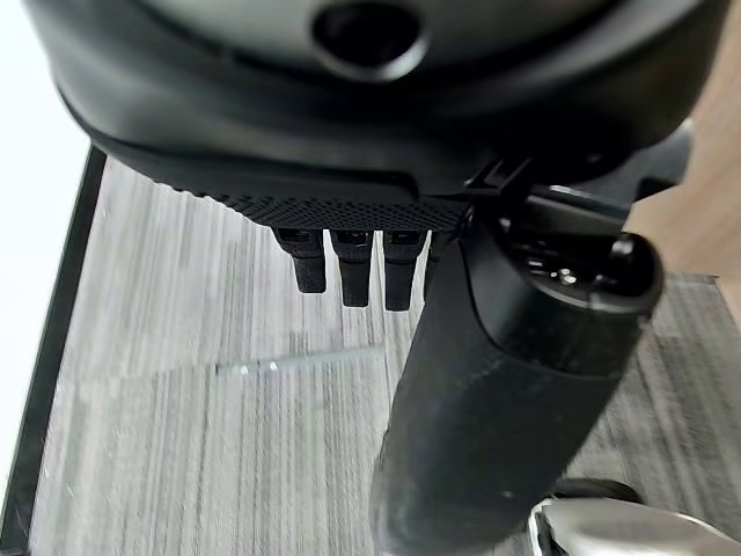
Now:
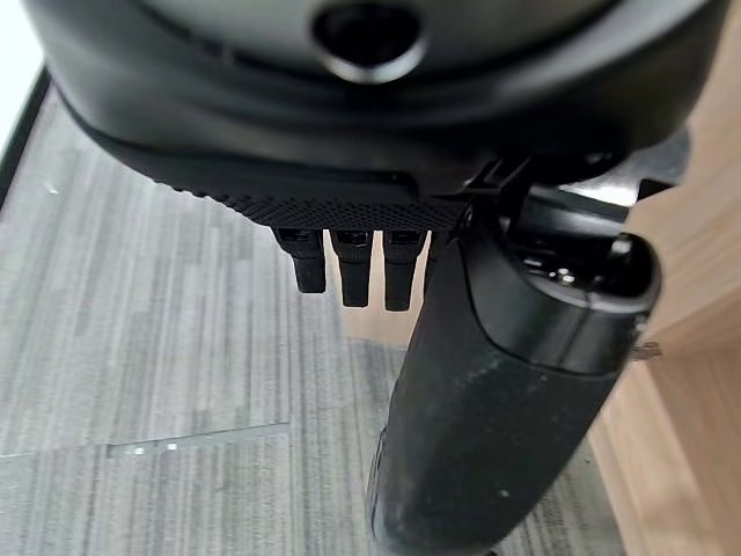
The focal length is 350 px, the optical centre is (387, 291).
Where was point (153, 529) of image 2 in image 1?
[262, 442]
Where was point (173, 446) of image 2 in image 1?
[274, 366]
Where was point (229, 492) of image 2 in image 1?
[330, 410]
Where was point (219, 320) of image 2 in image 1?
hidden
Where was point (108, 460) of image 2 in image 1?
[217, 378]
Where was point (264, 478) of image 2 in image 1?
[363, 399]
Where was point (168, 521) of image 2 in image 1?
[275, 435]
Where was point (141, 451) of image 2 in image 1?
[246, 370]
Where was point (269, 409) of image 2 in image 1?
[361, 331]
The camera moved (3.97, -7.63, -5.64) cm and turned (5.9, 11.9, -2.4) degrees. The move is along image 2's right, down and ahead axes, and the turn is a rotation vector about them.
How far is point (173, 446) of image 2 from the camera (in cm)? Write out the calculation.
Same point in image 1: (274, 366)
Lens distortion: small
Corrected for the turn = (274, 366) rotated by (-5.9, -11.9, 2.4) degrees = (177, 407)
Parallax in y = 407 - 446 = -39 px
Pixels from centre = 407 - 291 = 116 px
Depth = (focal length * move down - pixels from centre * move ahead) / parallax = (350 * (-7.63) - 116 * (-5.64)) / (-39) = (-2670.5 - (-654.24)) / (-39) = -2016.26 / (-39) = 51.7 cm
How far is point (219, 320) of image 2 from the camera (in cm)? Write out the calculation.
Same point in image 1: hidden, so can't triangulate
Depth ~ 63.5 cm
